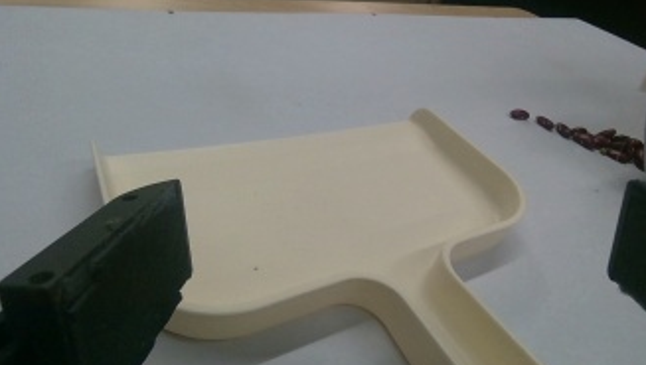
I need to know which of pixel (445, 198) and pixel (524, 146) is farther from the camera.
Looks like pixel (524, 146).
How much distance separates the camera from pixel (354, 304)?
15.1 cm.
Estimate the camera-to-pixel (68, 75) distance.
About 24.1 cm.
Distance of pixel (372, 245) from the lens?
Roughly 17.7 cm.
